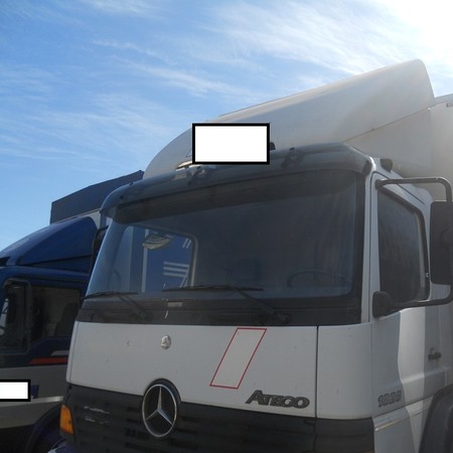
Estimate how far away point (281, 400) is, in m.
2.17
